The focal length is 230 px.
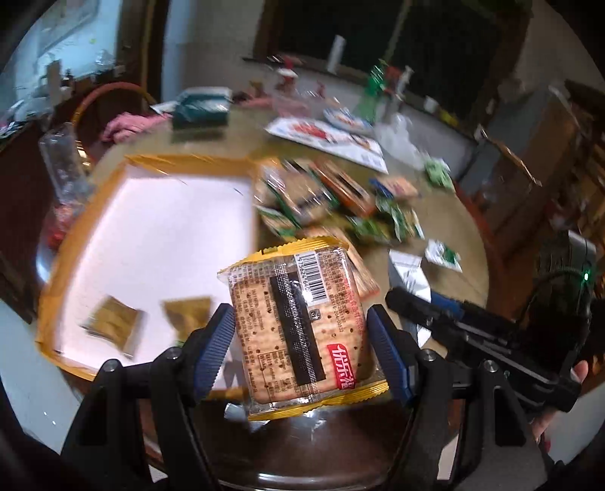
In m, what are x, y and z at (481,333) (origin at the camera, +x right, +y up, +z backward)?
(0.117, -0.054, -0.109)

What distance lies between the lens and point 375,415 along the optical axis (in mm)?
203

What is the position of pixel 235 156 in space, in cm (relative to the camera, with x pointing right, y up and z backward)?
(-14.0, 20.0, -45.6)

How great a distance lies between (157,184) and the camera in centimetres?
30.2

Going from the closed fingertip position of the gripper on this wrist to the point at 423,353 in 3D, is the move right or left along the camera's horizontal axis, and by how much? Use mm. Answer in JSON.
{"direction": "right", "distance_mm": 47}

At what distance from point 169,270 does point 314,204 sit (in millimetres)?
206

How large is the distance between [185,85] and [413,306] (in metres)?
2.031

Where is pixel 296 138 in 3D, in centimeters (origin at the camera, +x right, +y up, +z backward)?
(-0.9, 26.7, -51.4)

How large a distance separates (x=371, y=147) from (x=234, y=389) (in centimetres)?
66.9

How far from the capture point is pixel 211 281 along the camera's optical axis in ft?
0.760

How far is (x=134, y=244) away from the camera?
230mm

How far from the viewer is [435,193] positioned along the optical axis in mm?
574

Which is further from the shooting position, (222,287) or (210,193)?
(210,193)

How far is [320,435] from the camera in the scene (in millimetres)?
180

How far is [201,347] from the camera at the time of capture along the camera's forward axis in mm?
79

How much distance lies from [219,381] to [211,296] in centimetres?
8.6

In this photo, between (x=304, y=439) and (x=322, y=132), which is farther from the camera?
(x=322, y=132)

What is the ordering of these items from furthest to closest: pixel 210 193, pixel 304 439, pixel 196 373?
1. pixel 210 193
2. pixel 304 439
3. pixel 196 373

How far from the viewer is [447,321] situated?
124 mm

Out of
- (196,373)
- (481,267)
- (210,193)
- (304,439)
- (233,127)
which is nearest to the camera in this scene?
(196,373)

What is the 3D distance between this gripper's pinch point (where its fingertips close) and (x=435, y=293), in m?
0.132

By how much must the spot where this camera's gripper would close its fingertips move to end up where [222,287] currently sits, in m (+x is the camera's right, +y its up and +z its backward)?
(-0.081, -0.005, -0.100)

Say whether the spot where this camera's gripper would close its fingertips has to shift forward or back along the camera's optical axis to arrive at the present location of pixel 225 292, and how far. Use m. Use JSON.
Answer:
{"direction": "forward", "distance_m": 0.097}

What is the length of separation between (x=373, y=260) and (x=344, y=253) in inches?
9.73

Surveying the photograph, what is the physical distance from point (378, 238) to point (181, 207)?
0.912 feet

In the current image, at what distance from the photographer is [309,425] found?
0.186m

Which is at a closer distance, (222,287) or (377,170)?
(222,287)
